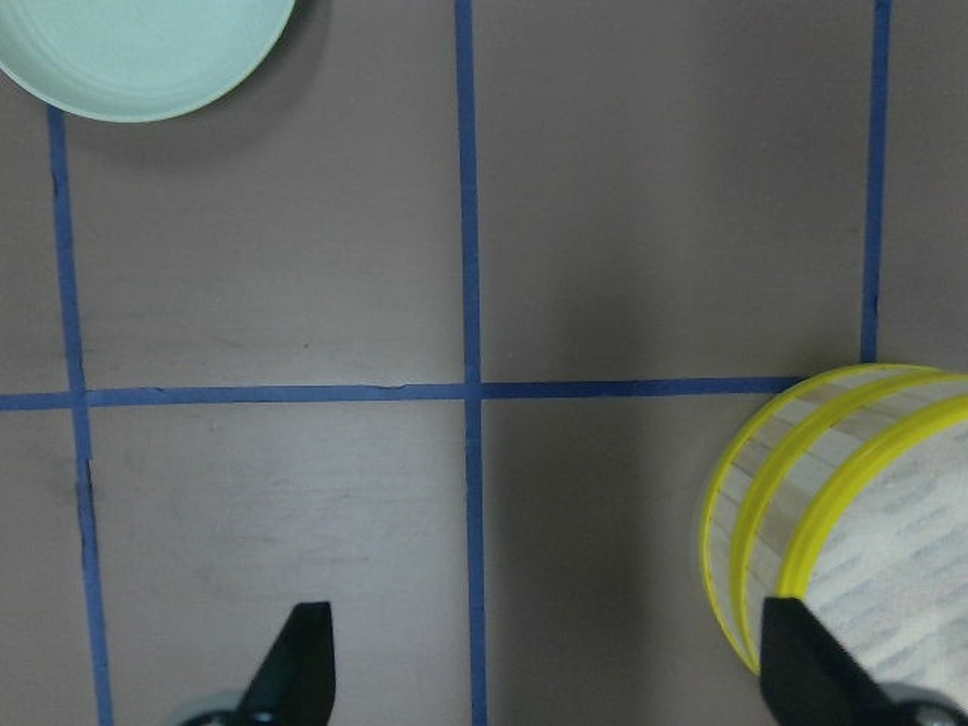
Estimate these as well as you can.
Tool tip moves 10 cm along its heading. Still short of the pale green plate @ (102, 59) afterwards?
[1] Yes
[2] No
[1] Yes
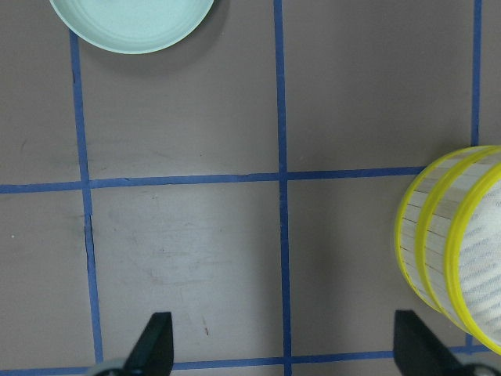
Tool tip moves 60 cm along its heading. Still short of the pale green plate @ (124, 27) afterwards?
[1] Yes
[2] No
[2] No
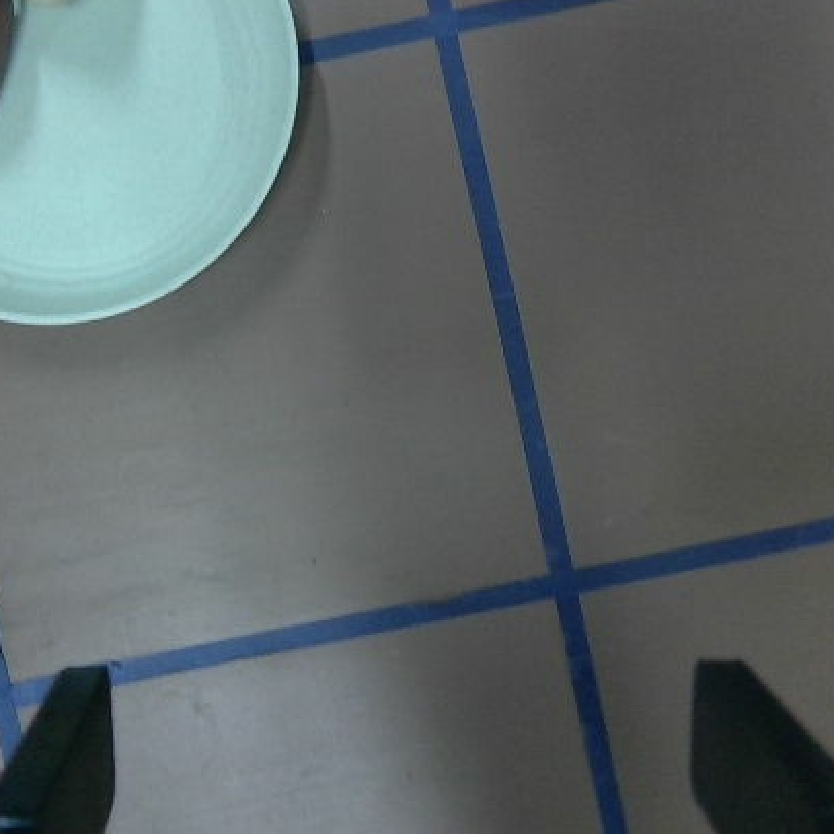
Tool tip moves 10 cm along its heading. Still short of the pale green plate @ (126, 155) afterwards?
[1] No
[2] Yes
[2] Yes
